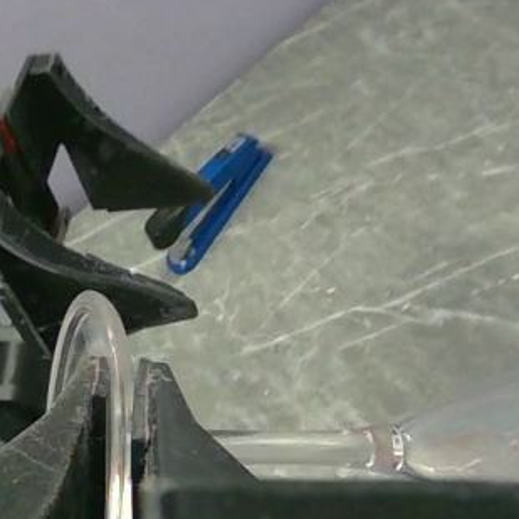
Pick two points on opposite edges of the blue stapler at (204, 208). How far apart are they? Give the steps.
Physical span: about 14.1 cm
Opposite edges: (167, 247), (265, 148)
Apparent span = sqrt((265 - 167)^2 + (247 - 148)^2) = 139 px
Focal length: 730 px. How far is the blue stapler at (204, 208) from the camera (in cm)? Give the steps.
Distance from the camera = focal length * physical span / apparent span = 730 * 14.1 / 139 = 74.1 cm
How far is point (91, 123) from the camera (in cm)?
40.3
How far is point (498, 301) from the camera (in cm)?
53.0
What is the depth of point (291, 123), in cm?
73.8
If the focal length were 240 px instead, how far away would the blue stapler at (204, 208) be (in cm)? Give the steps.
Distance from the camera = focal length * physical span / apparent span = 240 * 14.1 / 139 = 24.3 cm
